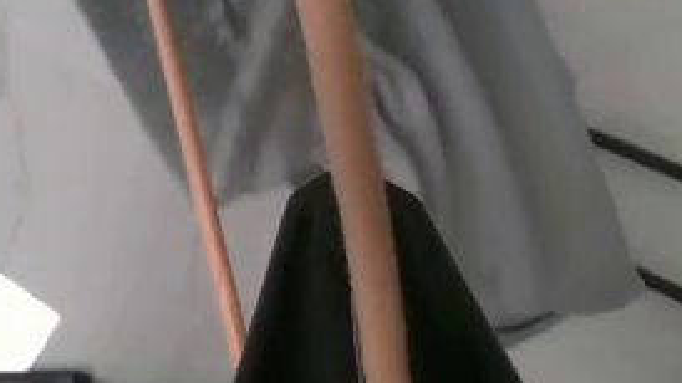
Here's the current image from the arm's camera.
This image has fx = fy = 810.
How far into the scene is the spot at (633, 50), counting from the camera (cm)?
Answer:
114.1 centimeters
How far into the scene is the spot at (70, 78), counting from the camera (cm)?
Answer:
133.7 centimeters
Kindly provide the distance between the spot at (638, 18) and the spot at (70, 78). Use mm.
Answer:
885 millimeters
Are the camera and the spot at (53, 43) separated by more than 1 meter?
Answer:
Yes
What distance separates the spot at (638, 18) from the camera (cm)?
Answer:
115.4 centimeters
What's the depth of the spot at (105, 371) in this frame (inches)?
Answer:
45.6 inches
